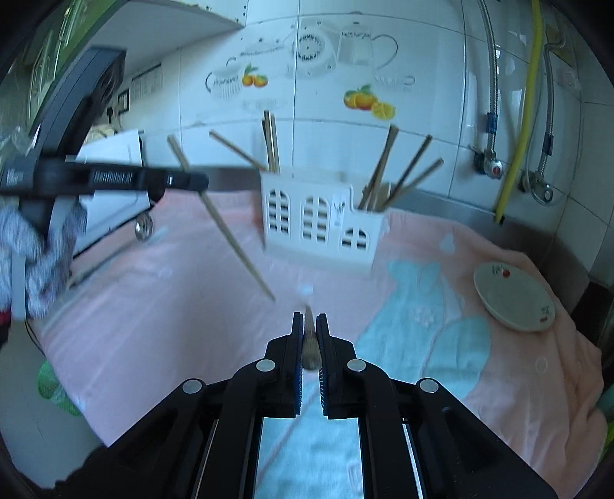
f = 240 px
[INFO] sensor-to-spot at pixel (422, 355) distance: 241 mm
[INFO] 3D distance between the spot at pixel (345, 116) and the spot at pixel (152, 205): 582 mm
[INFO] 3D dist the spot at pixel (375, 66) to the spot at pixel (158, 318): 545 mm
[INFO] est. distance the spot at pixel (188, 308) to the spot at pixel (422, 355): 307 mm
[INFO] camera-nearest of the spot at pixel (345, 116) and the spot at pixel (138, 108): the spot at pixel (345, 116)
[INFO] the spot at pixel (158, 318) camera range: 269 mm
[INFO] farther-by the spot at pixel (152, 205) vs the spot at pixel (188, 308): 294 mm
